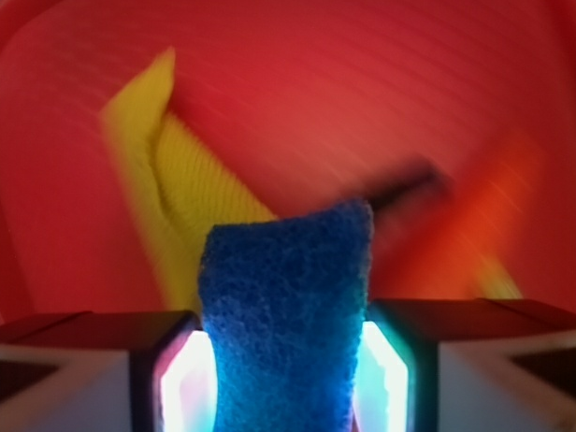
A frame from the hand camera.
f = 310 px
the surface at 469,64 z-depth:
0.13 m
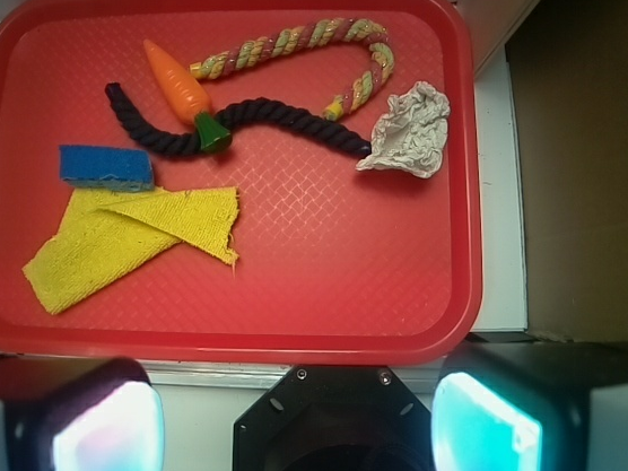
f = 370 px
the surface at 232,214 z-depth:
0.29 m
